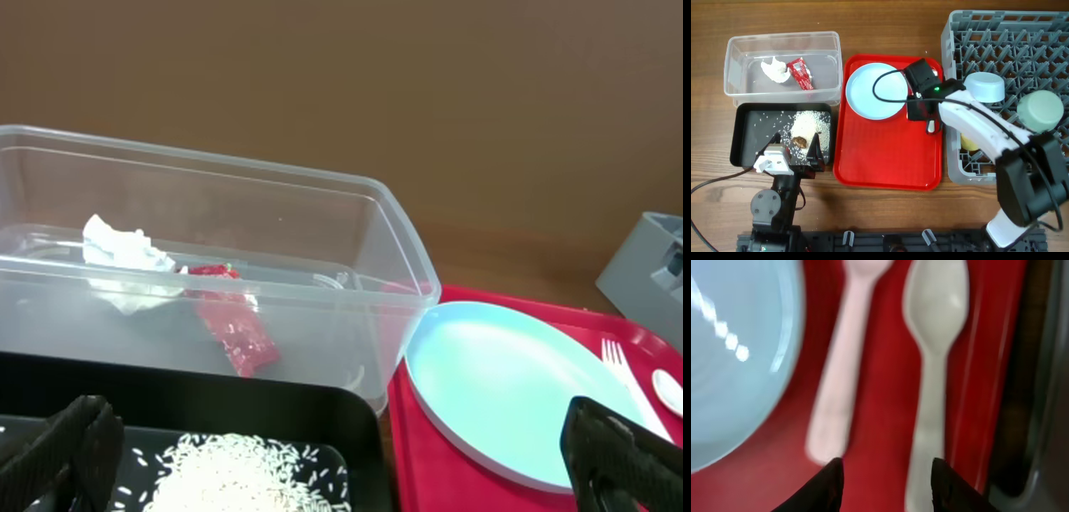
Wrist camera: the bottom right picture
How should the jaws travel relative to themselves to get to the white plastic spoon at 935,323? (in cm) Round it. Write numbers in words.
Right three centimetres; up five centimetres; forward five centimetres
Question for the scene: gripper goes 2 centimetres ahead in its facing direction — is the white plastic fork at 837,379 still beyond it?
Yep
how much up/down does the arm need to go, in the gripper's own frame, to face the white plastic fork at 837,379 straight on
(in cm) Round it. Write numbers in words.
Up two centimetres
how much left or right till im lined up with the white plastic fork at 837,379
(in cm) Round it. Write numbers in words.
Left three centimetres
